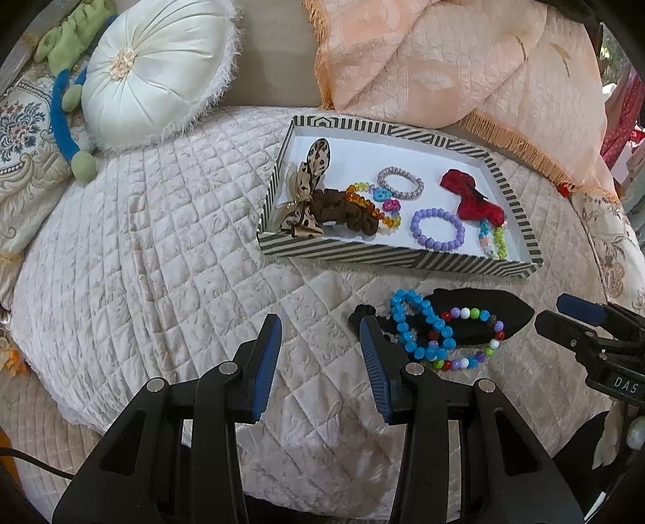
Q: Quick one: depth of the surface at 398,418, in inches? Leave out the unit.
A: 2.5
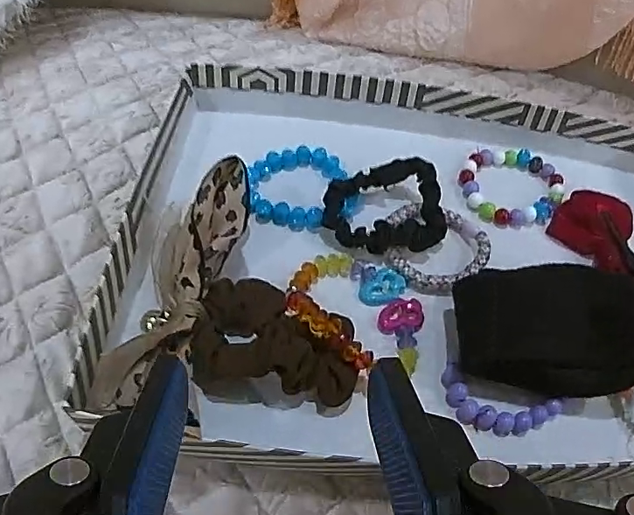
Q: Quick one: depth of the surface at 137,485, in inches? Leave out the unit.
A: 3.0
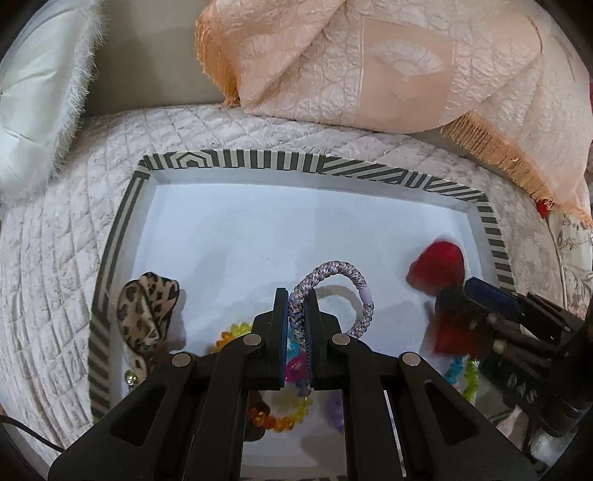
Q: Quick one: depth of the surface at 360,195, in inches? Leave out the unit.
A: 7.5
